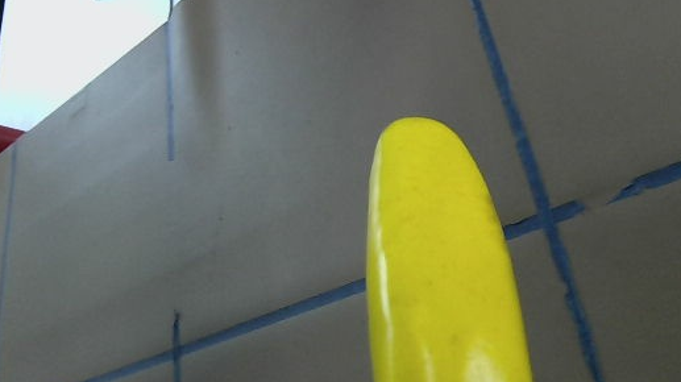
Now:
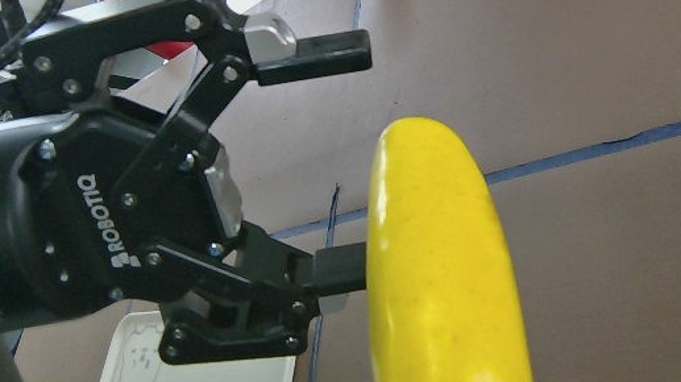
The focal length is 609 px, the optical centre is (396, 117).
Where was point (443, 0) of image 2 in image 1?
[251, 104]
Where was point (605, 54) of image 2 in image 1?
hidden
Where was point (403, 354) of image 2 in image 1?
moved
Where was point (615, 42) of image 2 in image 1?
hidden
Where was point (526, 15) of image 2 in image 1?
[328, 123]
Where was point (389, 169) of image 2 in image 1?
moved
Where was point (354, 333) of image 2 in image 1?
out of view
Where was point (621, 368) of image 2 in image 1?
out of view
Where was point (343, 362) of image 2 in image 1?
out of view
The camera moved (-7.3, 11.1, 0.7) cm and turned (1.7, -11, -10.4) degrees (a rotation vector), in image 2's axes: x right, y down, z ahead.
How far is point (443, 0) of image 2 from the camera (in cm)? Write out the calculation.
In image 1: (251, 104)
Lens distortion: small
Without the rotation = (251, 104) rotated by (-1.7, 11, 10.4) degrees = (373, 107)
Shift in y = 107 - 0 = 107 px
Pixels from centre = 107 - 117 = -10 px
Depth = (focal length × move down - pixels from centre × move ahead) / shift = (609 × 11.1 - (-10) × 0.7) / 107 = (6759.9 - (-7)) / 107 = 6766.9 / 107 = 63.2 cm
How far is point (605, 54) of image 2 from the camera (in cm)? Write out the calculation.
In image 1: hidden, so can't triangulate
Depth ≈ 46.6 cm
